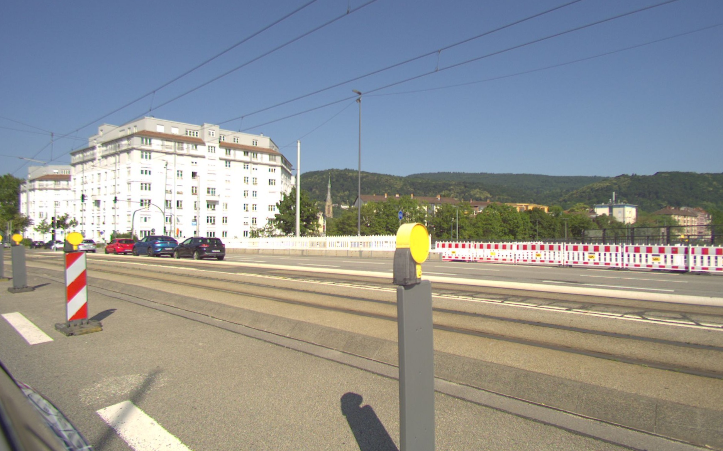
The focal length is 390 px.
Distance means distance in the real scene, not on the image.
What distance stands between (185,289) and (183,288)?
1.50ft

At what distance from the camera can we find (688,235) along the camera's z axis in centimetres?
2130

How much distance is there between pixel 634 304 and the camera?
688 centimetres

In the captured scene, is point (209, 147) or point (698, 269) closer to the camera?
point (698, 269)

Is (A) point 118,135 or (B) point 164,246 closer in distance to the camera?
(B) point 164,246

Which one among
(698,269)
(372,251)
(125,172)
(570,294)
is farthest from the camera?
(125,172)

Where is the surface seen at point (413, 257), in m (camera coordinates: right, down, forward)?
(3.03, 1.82, 22.43)

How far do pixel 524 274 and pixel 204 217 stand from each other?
7216cm

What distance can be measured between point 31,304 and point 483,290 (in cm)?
981

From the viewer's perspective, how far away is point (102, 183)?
250ft

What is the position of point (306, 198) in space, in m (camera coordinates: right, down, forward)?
(-9.78, -4.64, 68.44)

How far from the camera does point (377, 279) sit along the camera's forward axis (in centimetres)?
1095

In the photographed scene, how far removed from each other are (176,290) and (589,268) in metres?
16.8

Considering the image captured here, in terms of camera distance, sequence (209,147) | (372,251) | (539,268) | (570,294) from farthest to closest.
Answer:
(209,147) > (372,251) > (539,268) > (570,294)

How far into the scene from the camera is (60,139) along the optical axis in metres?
20.3

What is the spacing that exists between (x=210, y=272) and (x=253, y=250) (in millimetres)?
21151

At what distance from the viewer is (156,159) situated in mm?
70840

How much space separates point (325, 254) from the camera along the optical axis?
2750cm

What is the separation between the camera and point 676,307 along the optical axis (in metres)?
6.48

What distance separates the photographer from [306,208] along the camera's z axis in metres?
68.9

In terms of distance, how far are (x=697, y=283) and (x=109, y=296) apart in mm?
15855

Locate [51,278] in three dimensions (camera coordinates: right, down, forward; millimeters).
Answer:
(-10403, 1745, 12830)

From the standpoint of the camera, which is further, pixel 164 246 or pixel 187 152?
pixel 187 152
